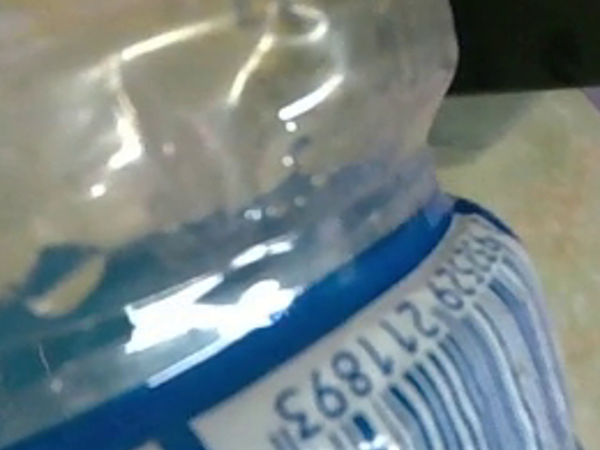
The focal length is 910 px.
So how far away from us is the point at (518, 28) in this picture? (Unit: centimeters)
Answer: The depth is 12.0 centimeters.
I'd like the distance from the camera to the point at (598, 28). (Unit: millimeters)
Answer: The depth is 110 millimeters.
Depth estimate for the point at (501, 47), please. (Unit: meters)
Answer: It's roughly 0.123 meters from the lens.
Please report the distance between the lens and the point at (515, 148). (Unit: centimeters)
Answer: Depth: 57.3 centimeters.
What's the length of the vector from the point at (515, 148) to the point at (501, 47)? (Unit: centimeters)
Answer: Roughly 46.3 centimeters in a straight line.
